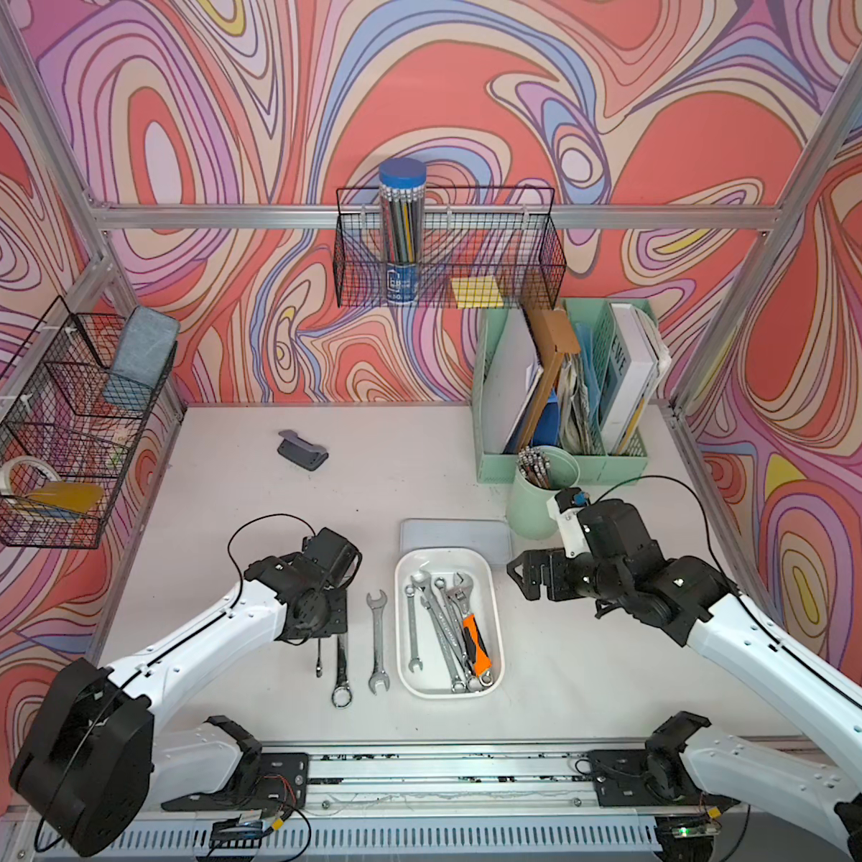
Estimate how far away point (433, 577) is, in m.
0.943
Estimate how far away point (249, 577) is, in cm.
58.7
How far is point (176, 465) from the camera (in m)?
1.136
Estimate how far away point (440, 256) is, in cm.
98.9
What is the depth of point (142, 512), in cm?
109.6
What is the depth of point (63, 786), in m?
0.395
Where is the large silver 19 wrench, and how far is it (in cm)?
(422, 581), 93.7 cm
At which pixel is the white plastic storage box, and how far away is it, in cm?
(485, 569), 89.2 cm
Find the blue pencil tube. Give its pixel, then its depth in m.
(402, 228), 0.770 m
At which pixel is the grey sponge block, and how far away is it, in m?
(149, 338), 0.823 m
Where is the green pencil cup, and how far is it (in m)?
(541, 473), 0.893 m
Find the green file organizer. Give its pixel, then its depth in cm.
(586, 376), 94.8 cm
